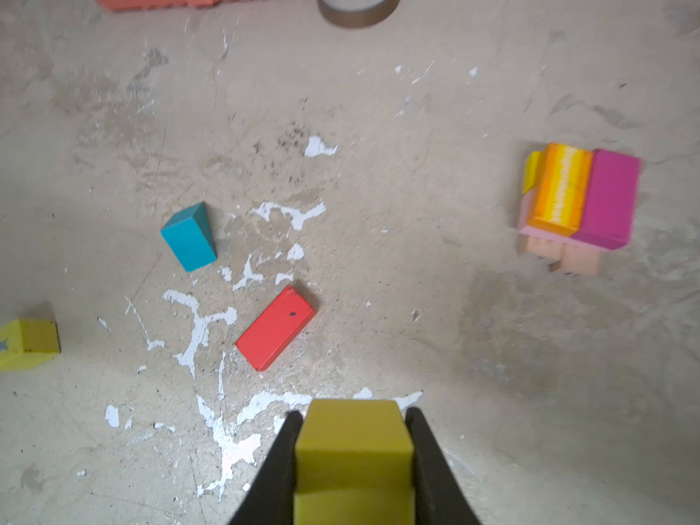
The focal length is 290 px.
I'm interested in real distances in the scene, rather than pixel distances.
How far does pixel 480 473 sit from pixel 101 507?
28.2 cm

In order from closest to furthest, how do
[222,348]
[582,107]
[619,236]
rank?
[619,236]
[222,348]
[582,107]

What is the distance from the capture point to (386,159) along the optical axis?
0.269 meters

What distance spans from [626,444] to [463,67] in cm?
31.3

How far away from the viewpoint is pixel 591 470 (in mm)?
198

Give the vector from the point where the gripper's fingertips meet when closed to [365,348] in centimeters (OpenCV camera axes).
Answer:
(1.4, 1.3, 13.6)

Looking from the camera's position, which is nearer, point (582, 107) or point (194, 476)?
point (194, 476)

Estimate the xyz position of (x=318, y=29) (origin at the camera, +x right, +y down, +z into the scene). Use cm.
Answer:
(-3.4, -23.4, 31.5)

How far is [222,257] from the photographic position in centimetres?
26.1

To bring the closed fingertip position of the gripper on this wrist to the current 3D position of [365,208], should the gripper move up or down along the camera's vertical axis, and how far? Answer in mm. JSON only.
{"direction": "up", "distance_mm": 94}

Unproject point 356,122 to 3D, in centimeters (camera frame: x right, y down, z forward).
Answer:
(0.6, -12.5, 28.1)

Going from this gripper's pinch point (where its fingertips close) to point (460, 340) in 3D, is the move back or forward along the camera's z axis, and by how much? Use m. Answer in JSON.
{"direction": "forward", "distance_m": 0.131}

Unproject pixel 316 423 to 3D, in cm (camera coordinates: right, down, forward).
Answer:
(-1.0, 4.4, 8.7)

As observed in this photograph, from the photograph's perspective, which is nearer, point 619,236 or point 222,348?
point 619,236

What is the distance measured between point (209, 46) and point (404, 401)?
1.283ft

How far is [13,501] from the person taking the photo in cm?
22.9

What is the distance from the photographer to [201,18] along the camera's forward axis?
0.336 m

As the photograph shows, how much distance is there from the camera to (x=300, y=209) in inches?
10.44

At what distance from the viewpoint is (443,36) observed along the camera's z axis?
0.296 meters

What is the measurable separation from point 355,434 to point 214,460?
0.656 feet

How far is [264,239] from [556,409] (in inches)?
10.03

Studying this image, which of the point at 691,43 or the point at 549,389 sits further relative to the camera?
the point at 691,43

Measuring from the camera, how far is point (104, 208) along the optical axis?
0.939 ft

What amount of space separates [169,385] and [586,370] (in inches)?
12.53

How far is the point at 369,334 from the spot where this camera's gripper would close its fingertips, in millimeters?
139

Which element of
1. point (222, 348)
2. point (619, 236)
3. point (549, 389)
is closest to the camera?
point (619, 236)

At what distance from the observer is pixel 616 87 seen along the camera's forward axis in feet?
0.866
